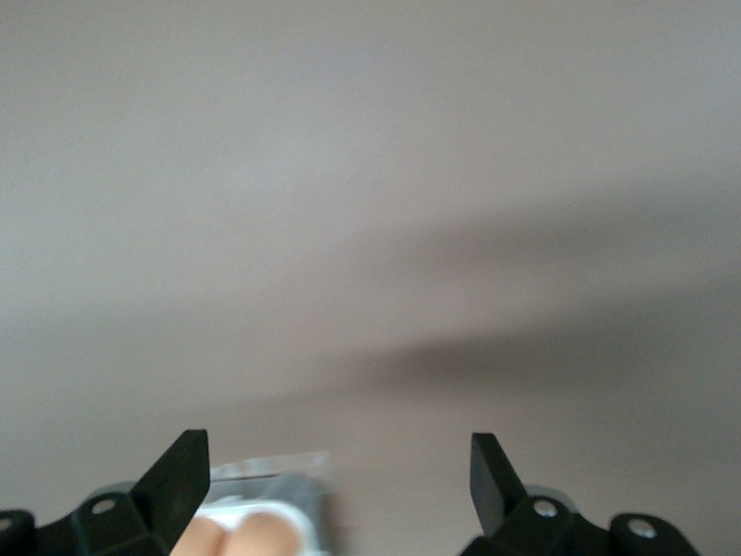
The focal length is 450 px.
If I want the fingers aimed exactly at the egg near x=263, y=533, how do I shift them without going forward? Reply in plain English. 5.2 cm left and 9.6 cm down, roughly.
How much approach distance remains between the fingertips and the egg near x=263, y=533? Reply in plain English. That'd be 8.2 cm.
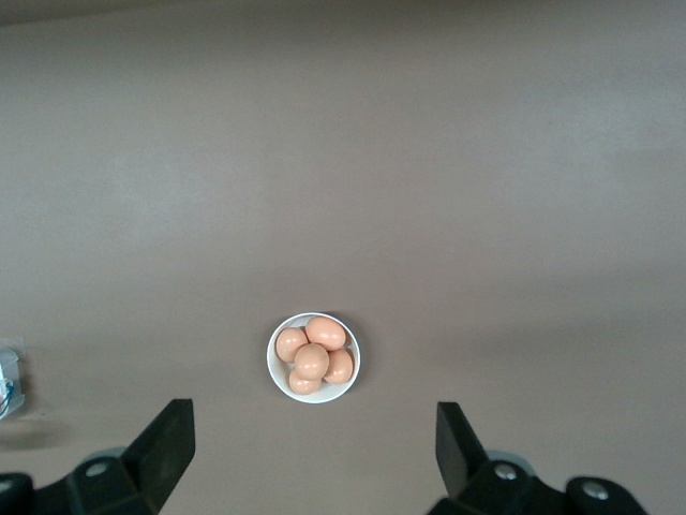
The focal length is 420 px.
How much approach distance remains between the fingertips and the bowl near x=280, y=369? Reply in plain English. That'd be 37.3 cm.
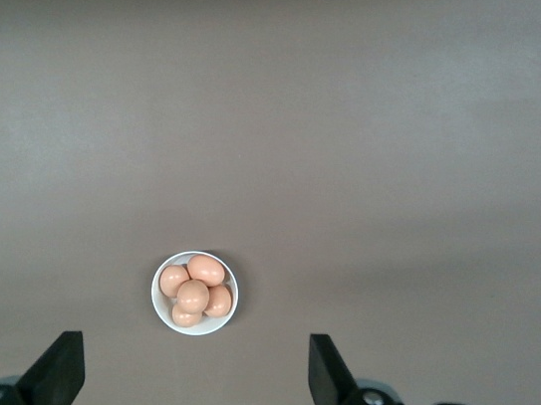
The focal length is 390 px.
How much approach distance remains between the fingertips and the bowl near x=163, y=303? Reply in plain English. That'd be 37.3 cm.
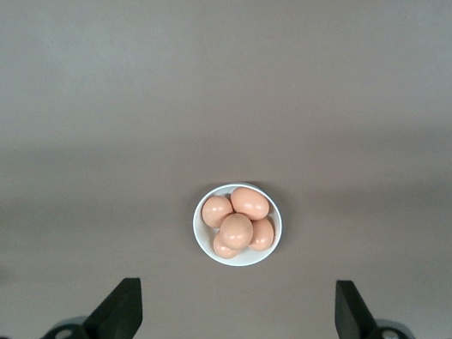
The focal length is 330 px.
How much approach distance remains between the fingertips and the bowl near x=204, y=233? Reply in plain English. That'd be 29.8 cm.
